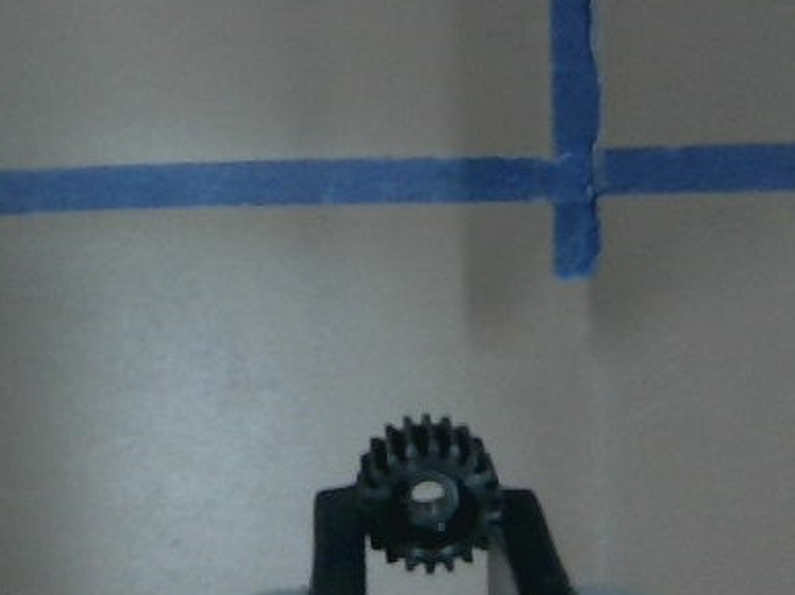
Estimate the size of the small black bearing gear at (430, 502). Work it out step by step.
Actual size ≈ 2.5 cm
Edge pixels: (408, 418), (449, 569)
Size in pixels = sqrt((449 - 408)^2 + (569 - 418)^2) = 156 px
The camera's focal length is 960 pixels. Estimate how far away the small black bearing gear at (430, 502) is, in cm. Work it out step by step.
Depth = focal length * actual size / size in pixels = 960 * 2.5 / 156 = 15.4 cm
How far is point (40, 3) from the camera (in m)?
0.208
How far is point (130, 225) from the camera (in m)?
0.213
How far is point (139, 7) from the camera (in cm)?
20.6
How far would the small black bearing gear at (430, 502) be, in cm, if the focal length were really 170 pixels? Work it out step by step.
Depth = focal length * actual size / size in pixels = 170 * 2.5 / 156 = 2.7 cm
